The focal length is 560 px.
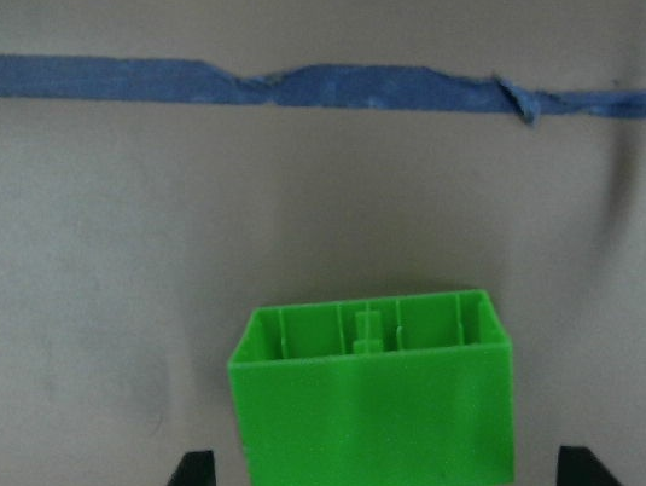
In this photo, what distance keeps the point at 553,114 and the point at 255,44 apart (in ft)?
0.241

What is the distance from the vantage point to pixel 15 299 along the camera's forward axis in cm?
16.1

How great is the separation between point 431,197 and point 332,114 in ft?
0.107

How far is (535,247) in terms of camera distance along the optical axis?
0.144m

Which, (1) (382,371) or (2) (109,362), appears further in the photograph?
(2) (109,362)

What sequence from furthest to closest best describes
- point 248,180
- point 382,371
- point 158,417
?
point 158,417
point 248,180
point 382,371

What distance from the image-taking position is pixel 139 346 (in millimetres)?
162

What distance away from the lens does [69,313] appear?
0.161 metres

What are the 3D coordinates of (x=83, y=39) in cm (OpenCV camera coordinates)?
(-5.8, -4.9, 13.9)

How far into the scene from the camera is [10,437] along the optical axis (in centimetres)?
17.6

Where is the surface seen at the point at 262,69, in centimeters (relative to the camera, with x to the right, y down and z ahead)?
(-1.5, -4.2, 13.8)

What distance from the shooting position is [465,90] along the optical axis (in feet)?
0.443

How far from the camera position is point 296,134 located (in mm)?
141

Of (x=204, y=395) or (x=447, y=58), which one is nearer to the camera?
(x=447, y=58)

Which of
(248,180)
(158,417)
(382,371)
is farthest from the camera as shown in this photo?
(158,417)

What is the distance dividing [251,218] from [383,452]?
6.7 cm

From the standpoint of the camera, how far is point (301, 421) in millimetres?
126

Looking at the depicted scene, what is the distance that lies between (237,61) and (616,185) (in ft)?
0.323

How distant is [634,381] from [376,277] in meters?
0.078

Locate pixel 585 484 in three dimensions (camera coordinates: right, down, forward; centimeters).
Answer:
(6.0, 5.5, 12.5)

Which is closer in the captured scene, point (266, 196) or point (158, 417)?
point (266, 196)

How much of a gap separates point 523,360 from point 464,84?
7.7 centimetres

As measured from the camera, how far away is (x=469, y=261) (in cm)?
14.7
